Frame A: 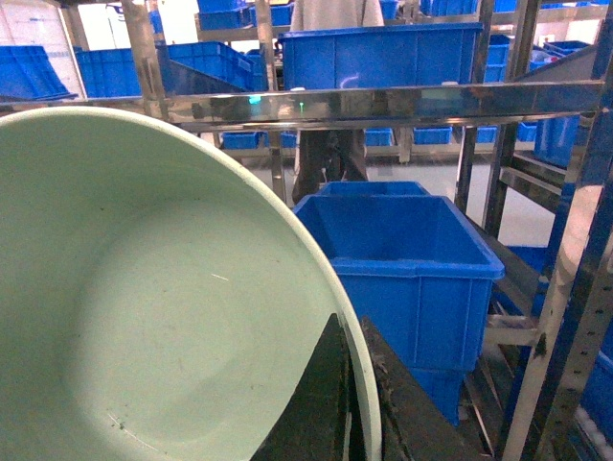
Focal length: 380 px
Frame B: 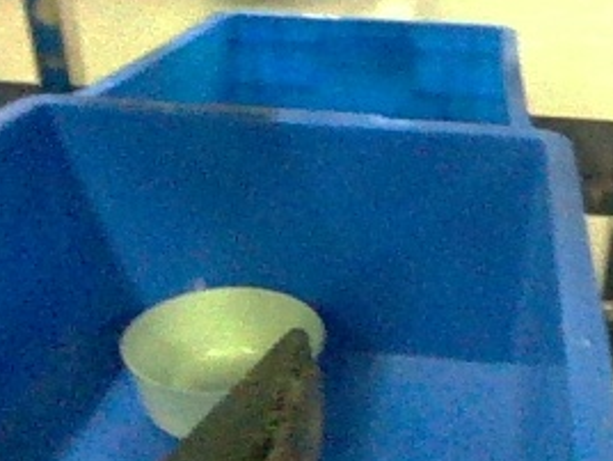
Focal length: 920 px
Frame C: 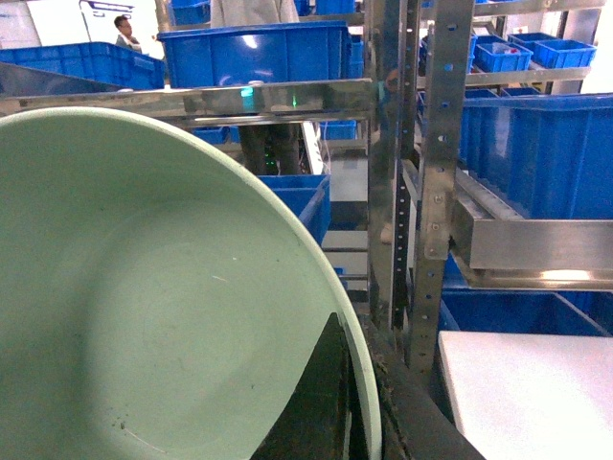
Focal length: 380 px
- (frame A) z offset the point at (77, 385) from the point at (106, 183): 2 centimeters
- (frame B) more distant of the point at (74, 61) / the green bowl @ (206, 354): The point at (74, 61)
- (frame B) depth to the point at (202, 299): 63 centimeters
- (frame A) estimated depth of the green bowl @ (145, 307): 12 centimeters
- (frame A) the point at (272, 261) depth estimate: 10 centimeters
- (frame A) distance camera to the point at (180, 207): 11 centimeters
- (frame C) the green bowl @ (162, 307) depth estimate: 12 centimeters
